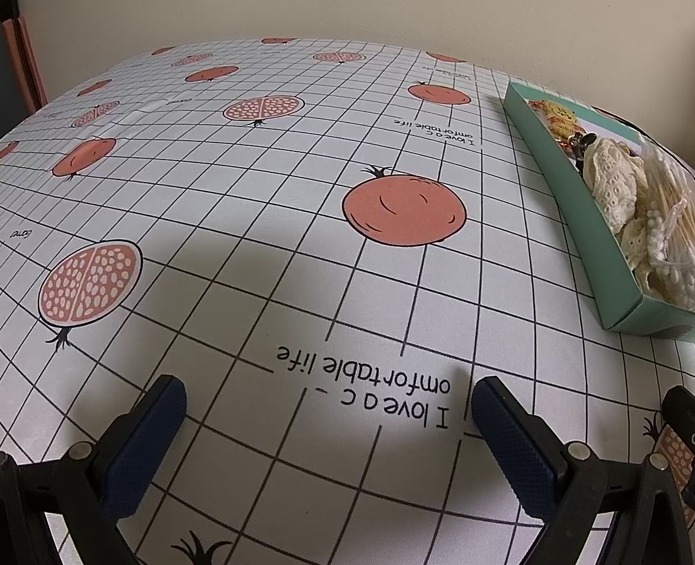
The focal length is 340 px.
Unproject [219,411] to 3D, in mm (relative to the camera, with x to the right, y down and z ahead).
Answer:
(-45, 46, 108)

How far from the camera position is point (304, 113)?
10.21 inches

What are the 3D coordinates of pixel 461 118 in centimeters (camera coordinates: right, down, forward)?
(10.7, -15.0, 27.3)

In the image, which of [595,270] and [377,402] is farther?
[595,270]

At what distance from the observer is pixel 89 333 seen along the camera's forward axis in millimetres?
122

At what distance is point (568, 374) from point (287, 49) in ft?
1.810

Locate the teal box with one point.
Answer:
(625,284)

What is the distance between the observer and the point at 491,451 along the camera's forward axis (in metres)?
0.092

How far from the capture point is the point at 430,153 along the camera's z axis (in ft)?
0.737

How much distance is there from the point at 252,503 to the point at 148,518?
0.129 ft

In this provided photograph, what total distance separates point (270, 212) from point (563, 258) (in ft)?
0.549

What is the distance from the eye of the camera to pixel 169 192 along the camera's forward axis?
187 mm

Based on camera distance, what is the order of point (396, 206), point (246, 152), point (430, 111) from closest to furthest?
point (396, 206) → point (246, 152) → point (430, 111)

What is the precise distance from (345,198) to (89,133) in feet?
1.021

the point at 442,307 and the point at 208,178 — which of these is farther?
the point at 208,178

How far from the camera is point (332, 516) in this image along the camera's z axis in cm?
8.8

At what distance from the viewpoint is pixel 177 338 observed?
0.410ft

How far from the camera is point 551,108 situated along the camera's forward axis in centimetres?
25.9
